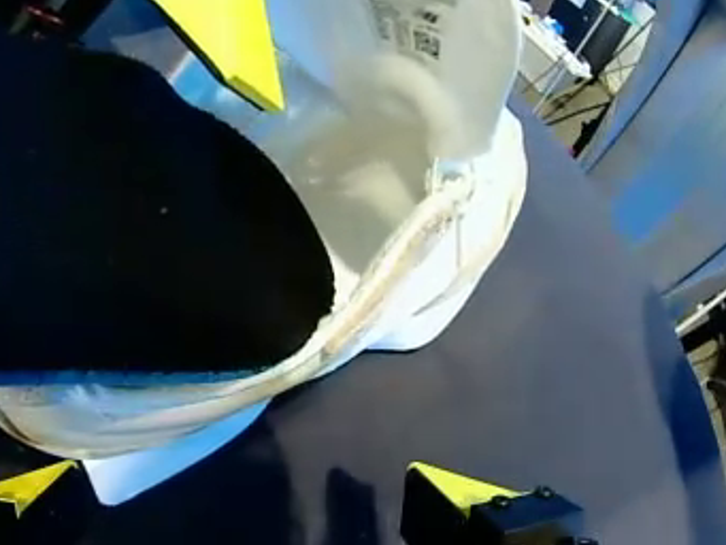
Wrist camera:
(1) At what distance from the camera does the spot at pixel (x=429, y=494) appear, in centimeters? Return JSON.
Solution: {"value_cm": 10.1}
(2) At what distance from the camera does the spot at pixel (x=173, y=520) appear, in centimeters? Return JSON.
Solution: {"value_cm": 14.5}
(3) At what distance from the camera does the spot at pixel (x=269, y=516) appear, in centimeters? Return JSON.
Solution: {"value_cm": 15.8}
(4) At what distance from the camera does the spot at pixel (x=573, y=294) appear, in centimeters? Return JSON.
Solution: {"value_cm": 27.1}
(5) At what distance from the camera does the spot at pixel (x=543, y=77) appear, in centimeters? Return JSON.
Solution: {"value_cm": 198.4}
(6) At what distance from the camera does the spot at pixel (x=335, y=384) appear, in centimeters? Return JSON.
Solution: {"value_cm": 19.5}
